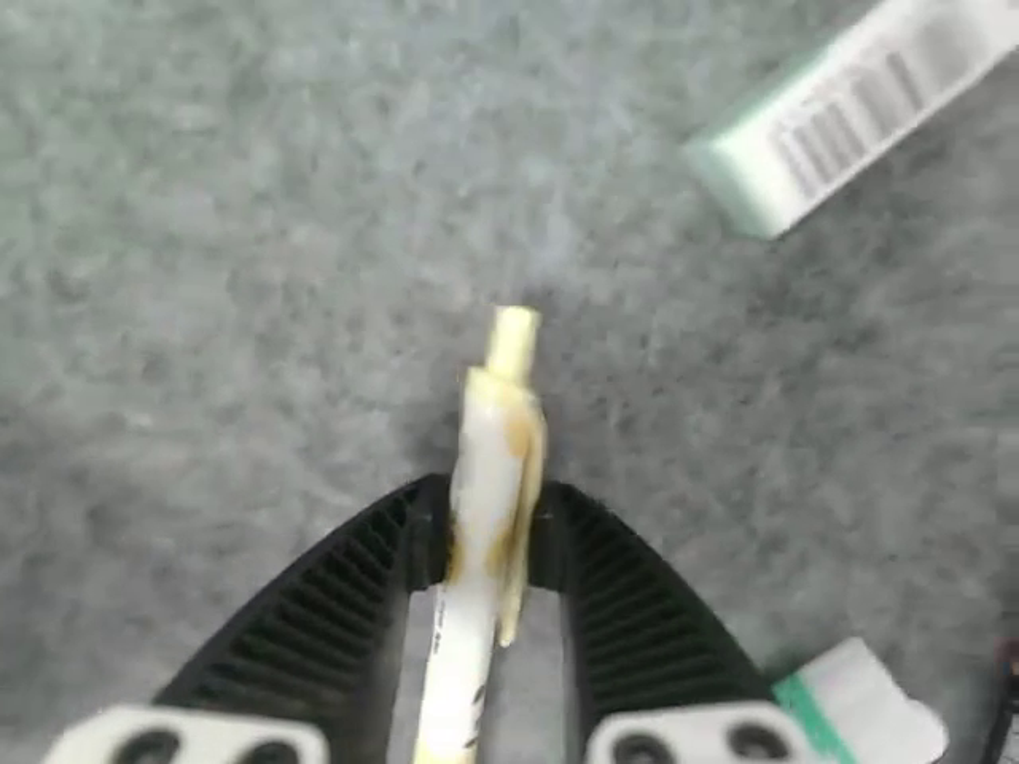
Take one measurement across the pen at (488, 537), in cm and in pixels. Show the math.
Physical size ≈ 1.3 cm
Endpoints: (453, 533), (528, 543)
Size in the image = √((528 − 453)² + (543 − 533)²) = 76 px
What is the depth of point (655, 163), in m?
0.10
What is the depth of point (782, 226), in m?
0.11
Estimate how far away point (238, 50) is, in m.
0.10
